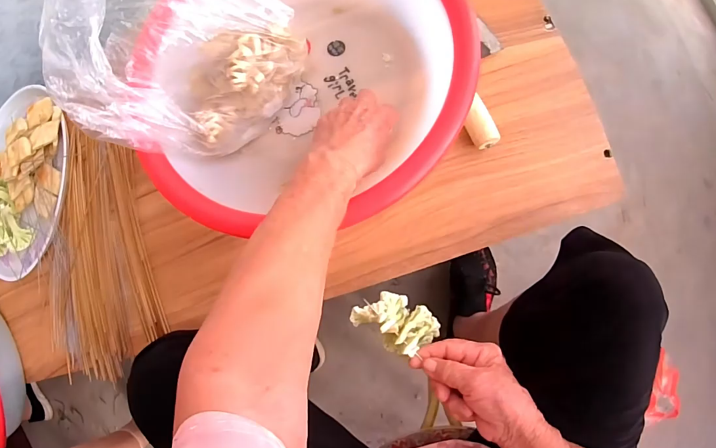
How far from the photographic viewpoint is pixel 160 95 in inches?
15.09

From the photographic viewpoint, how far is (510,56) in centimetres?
44.0

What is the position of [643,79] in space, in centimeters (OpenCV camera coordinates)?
(62.3, -32.7, 68.1)

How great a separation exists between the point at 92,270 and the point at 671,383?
3.270ft

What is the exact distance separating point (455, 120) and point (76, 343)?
2.071ft

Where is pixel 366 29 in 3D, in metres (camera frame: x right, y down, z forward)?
(0.011, -0.243, 0.462)

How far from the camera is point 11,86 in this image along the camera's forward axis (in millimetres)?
715

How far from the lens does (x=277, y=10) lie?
1.268 feet

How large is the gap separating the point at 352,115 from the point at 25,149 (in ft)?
1.652

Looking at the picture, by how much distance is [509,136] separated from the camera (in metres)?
0.444

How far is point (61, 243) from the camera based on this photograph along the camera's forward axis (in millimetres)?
512

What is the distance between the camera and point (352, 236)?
464 mm

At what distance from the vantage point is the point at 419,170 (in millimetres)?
340

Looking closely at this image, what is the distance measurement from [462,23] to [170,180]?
0.325 metres

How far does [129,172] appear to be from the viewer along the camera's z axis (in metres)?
0.507

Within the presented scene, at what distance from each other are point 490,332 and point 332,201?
0.338 m

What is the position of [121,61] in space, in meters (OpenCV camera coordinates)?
(-0.253, -0.180, 0.356)
